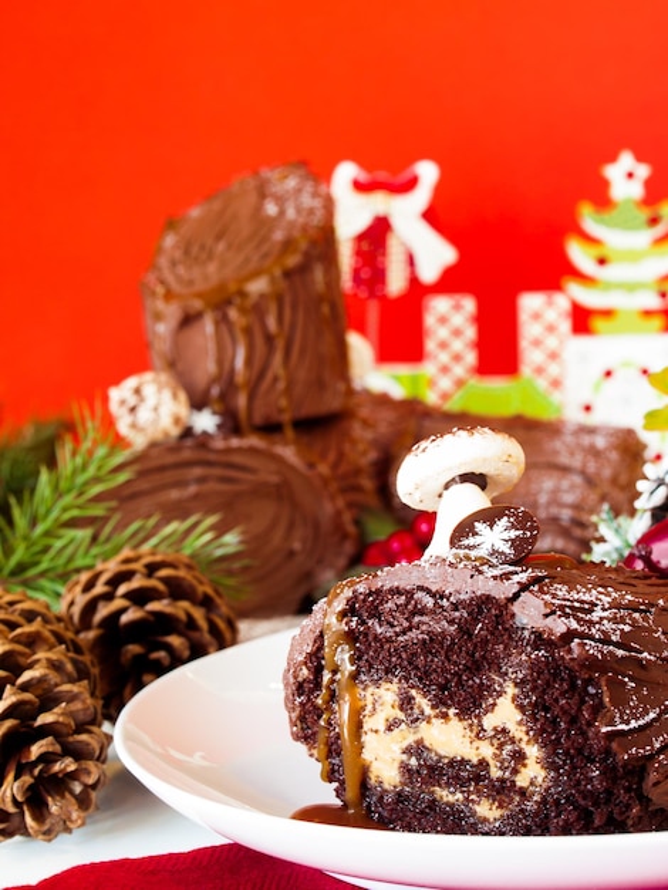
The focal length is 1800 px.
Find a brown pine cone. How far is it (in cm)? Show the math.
Location: (145, 619)
Edges: (78, 636), (225, 599)
Size in the image = sqrt((225 - 78)**2 + (636 - 599)**2) = 152 px
Actual size ~ 5.2 cm
Depth = focal length * actual size / size in the image = 1800 * 5.2 / 152 = 61.6 cm
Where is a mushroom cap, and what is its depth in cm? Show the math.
Location: (459, 462)
Edges: (397, 479), (522, 448)
Size in the image = sqrt((522 - 397)**2 + (479 - 448)**2) = 129 px
Actual size ~ 3.7 cm
Depth = focal length * actual size / size in the image = 1800 * 3.7 / 129 = 51.6 cm
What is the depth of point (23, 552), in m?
0.72
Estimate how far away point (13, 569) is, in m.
0.73
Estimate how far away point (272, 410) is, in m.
0.82
